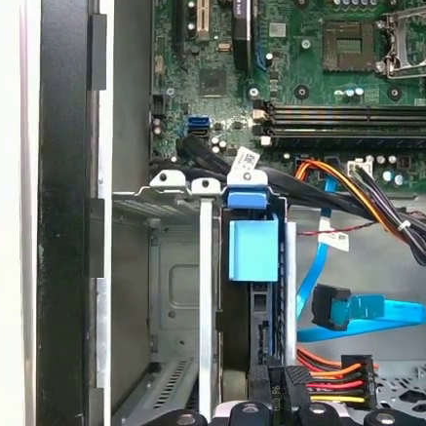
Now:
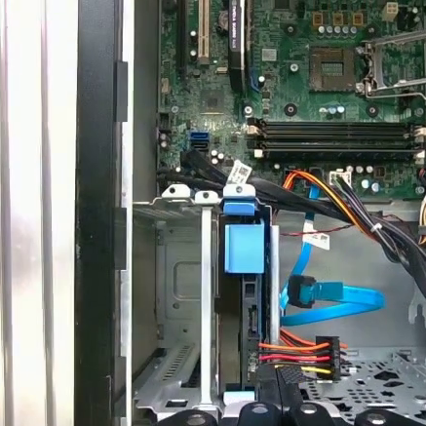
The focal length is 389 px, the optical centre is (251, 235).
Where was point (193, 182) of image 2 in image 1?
[190, 172]
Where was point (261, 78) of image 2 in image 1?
[269, 55]
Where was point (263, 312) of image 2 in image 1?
[275, 326]
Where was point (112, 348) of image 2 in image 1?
[85, 376]
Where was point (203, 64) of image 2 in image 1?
[202, 40]
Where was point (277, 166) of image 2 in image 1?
[287, 155]
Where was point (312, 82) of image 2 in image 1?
[326, 61]
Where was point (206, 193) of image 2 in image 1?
[205, 181]
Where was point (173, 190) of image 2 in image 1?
[164, 177]
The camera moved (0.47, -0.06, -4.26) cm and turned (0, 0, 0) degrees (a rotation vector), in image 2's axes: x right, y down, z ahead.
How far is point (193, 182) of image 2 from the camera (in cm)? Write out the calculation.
Match in image 1: (190, 172)
Lens distortion: small
Without the rotation = (190, 172) rotated by (0, 0, 0) degrees = (190, 172)
Parallax in y = 172 − 182 = -10 px
Pixels from centre = 172 − 235 = -63 px
Depth = (focal length × move down − pixels from centre × move ahead) ÷ parallax = (389 × (-0.06) − (-63) × (-4.26)) ÷ (-10) = (-23.34 − 268.38) ÷ (-10) = -291.72 ÷ (-10) = 29.2 cm
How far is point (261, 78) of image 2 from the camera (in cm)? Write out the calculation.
Match in image 1: (269, 55)
Lens distortion: small
Without the rotation = (269, 55) rotated by (0, 0, 0) degrees = (269, 55)
Parallax in y = 55 − 78 = -23 px
Pixels from centre = 55 − 235 = -180 px
Depth = (focal length × move down − pixels from centre × move ahead) ÷ parallax = (389 × (-0.06) − (-180) × (-4.26)) ÷ (-23) = (-23.34 − 766.8) ÷ (-23) = -790.14 ÷ (-23) = 34.4 cm
